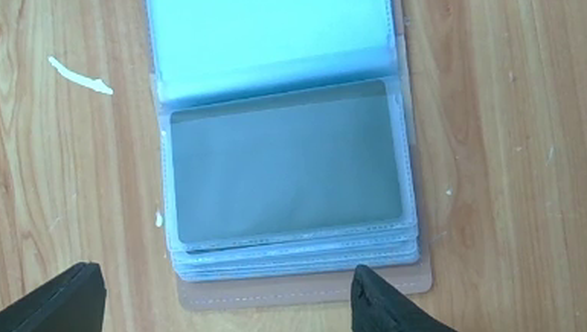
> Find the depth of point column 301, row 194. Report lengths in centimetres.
24.8 centimetres
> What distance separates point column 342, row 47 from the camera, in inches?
10.1 inches
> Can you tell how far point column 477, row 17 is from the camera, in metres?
0.260 metres
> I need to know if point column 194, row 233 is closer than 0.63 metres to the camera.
yes
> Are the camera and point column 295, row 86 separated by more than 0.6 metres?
no
